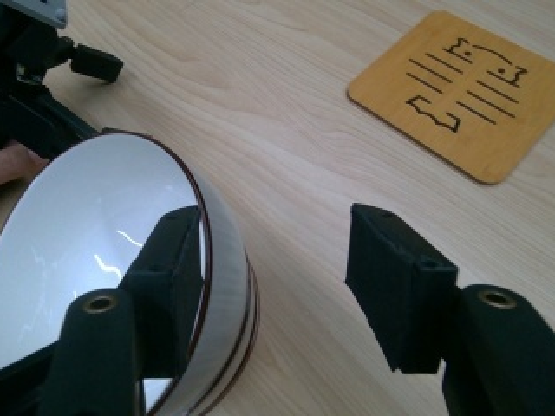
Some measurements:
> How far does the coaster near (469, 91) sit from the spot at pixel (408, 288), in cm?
30.5 cm.
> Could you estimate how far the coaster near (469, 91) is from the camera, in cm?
32.6 cm.
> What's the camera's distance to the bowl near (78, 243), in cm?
18.5 cm.
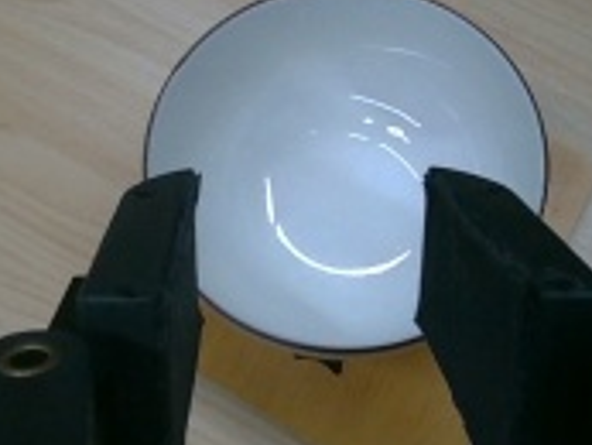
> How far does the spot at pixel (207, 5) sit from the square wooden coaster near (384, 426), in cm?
18.4 cm.
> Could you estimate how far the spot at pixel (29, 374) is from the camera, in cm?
6.7 cm.
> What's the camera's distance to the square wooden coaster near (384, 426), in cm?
25.5 cm.
